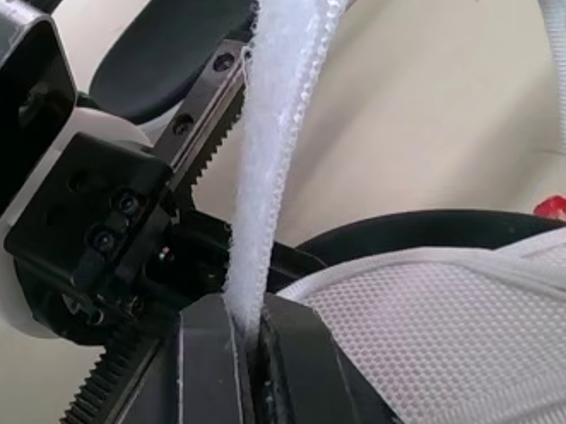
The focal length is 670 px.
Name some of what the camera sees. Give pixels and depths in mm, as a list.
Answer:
- white webbing strap (264,200): 80 mm

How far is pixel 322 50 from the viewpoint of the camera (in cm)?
7.4

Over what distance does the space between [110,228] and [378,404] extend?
85 millimetres

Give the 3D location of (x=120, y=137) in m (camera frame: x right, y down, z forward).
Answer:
(-0.042, -0.019, 0.171)

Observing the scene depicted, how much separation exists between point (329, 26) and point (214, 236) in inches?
3.59

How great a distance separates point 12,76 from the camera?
0.382ft

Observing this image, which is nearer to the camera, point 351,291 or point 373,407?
point 373,407

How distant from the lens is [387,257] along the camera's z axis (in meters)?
0.131

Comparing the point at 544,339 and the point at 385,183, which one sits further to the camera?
the point at 385,183

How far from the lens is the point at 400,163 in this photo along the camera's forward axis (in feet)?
0.663

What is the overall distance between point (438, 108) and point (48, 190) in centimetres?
11.9

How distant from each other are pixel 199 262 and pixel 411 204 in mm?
65

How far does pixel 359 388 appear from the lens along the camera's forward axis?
74 millimetres

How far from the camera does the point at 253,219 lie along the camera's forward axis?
83 mm

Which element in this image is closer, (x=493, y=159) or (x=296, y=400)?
(x=296, y=400)

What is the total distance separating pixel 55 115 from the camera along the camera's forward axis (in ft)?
0.466

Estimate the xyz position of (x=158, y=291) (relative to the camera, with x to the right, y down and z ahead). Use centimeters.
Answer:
(-2.8, 1.8, 15.0)

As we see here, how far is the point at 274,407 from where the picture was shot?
71 mm
